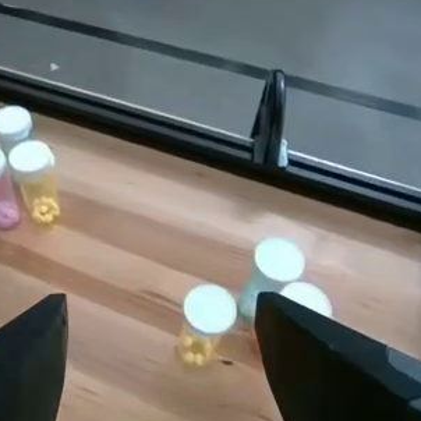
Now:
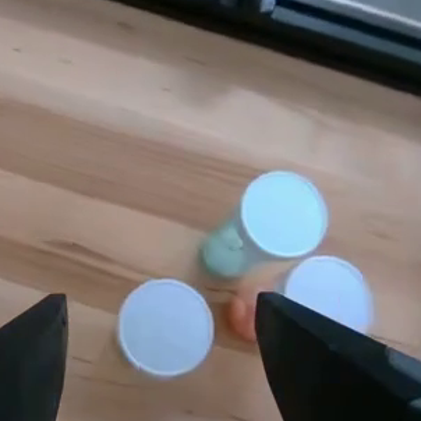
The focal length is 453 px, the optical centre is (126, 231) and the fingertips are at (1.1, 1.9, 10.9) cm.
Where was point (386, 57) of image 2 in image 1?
[365, 198]
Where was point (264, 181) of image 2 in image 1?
[266, 244]
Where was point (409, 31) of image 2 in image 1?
[378, 183]
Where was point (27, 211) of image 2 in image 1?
[131, 272]
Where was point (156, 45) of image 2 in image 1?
[216, 185]
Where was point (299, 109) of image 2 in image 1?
[309, 227]
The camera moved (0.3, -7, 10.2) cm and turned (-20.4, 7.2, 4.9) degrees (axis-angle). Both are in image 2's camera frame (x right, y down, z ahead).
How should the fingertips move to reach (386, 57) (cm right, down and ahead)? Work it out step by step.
Same point in image 1: (365, 198)
Lens distortion: small
With the camera's turn undone = (365, 198) rotated by (20.4, -7.2, -4.9) degrees = (305, 11)
Parallax in x = 305 − 386 = -81 px
Pixels from centre = 305 − 126 = 179 px
Depth = (focal length × move right − pixels from centre × move ahead) ÷ parallax = (453 × 0.3 − 179 × 10.2) ÷ (-81) = (135.9 − 1825.8) ÷ (-81) = -1689.9 ÷ (-81) = 20.9 cm
Right of the camera ≈ 12.2 cm
Down from the camera ≈ -8.1 cm
From the fingertips = (right, down, depth) − fingertips = (12.2, -8.1, 20.9) − (1.1, 1.9, 10.9) = (11.1, -10.0, 10.0) cm
Between the fingers? no
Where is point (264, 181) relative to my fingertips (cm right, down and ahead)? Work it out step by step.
Same point in image 1: (266, 244)
Lens distortion: small
With the camera's turn undone = (266, 244) rotated by (20.4, -7.2, -4.9) degrees = (205, 69)
Parallax in y = 69 − 181 = -112 px
Pixels from centre = 69 − 231 = -162 px
Depth = (focal length × move down − pixels from centre × move ahead) ÷ parallax = (453 × (-7) − (-162) × 10.2) ÷ (-112) = (-3171 − (-1652.4)) ÷ (-112) = -1518.6 ÷ (-112) = 13.6 cm
Right of the camera = (x − centre x) × depth ÷ focal length = (264 − 126) × 13.6 ÷ 453 = 4.1 cm
Down from the camera = (y − centre y) × depth ÷ focal length = (181 − 231) × 13.6 ÷ 453 = -1.5 cm
From the fingertips = (right, down, depth) − fingertips = (4.1, -1.5, 13.6) − (1.1, 1.9, 10.9) = (3.0, -3.4, 2.7) cm
Between the fingers? no
